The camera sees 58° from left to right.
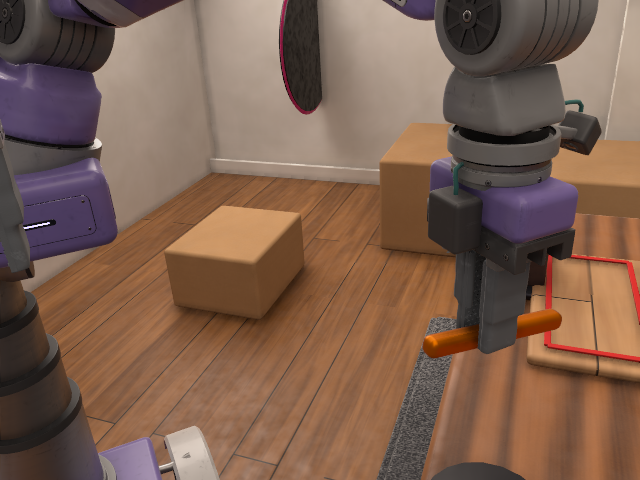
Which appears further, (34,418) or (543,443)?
(34,418)

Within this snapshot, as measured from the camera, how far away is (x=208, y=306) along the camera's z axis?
7.142 feet

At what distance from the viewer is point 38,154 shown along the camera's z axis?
2.244 feet

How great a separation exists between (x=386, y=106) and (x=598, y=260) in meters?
2.50

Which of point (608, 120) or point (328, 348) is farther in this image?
point (608, 120)

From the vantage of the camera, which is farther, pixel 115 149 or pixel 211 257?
pixel 115 149

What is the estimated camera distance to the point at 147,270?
252.9 centimetres

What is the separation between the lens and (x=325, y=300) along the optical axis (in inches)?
87.70

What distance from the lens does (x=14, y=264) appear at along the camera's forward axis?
336 millimetres

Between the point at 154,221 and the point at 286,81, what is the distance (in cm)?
99.5

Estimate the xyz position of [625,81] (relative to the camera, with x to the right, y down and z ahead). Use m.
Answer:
(1.391, -0.721, 2.624)

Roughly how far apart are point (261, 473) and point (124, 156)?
1907 millimetres

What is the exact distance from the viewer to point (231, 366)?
6.217 ft

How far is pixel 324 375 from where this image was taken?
1.83 meters

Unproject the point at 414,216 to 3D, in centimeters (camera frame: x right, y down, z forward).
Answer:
(40.2, -10.0, 245.3)

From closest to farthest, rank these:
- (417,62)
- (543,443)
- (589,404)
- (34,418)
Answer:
(543,443)
(589,404)
(34,418)
(417,62)

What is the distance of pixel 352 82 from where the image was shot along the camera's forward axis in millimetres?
3180

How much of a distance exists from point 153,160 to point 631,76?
7.797 ft

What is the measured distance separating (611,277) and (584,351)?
0.610ft

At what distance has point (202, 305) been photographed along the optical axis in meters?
2.19

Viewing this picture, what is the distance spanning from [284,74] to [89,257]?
126.4 centimetres

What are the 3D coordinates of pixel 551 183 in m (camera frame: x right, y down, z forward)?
(0.144, -0.035, 0.359)

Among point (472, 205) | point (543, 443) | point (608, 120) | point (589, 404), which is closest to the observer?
point (472, 205)
